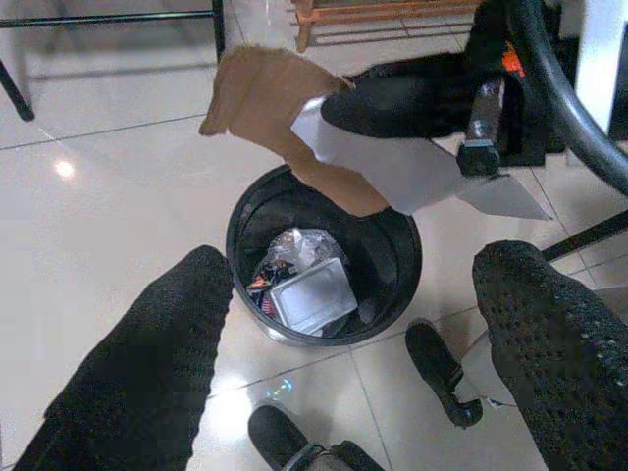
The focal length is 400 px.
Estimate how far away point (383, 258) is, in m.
0.615
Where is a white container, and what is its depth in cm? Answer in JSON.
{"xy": [315, 298], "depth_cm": 67.7}
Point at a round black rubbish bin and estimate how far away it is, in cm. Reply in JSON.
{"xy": [380, 244], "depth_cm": 61.7}
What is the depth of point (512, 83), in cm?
12.7
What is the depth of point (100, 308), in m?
0.655
